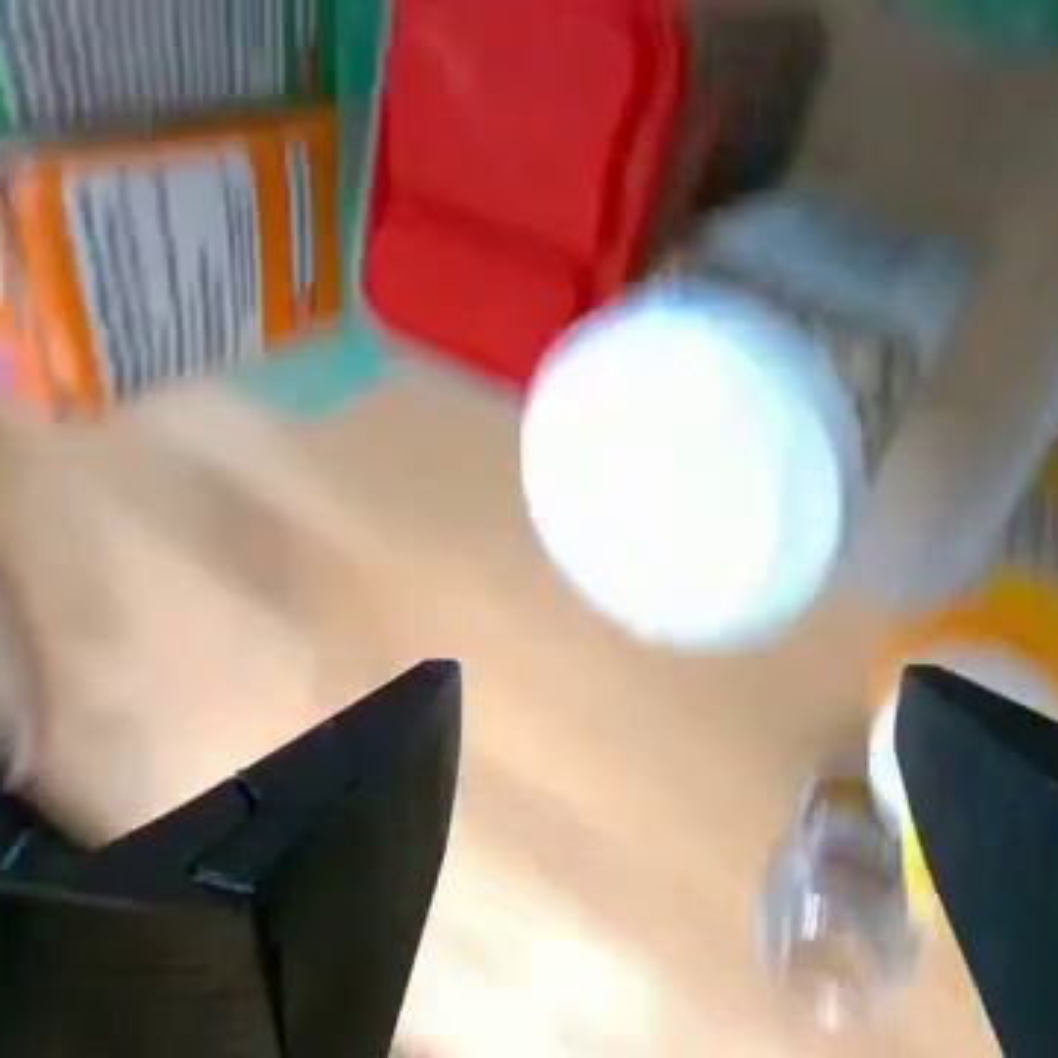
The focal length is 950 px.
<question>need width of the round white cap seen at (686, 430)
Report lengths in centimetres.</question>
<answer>4.4 centimetres</answer>
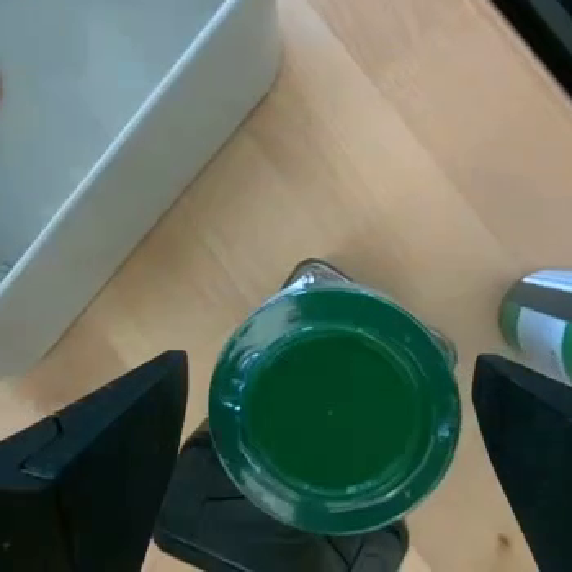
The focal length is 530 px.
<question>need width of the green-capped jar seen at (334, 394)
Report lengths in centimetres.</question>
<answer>4.4 centimetres</answer>
